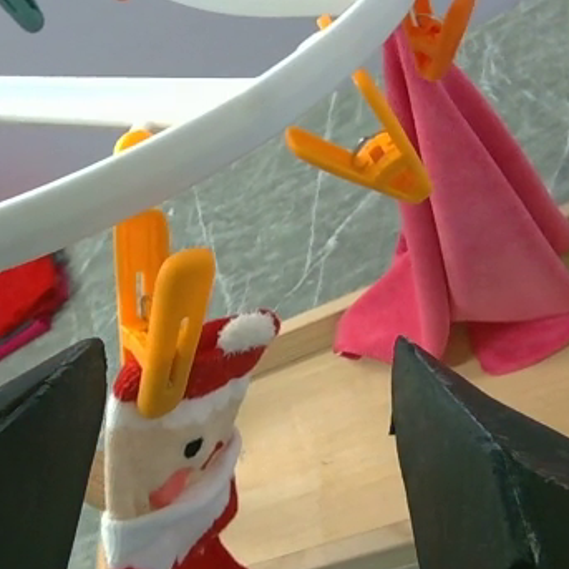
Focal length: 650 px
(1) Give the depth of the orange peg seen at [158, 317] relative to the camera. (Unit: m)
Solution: 0.159 m
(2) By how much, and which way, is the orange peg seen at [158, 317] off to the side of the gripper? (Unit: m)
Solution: 0.022 m left
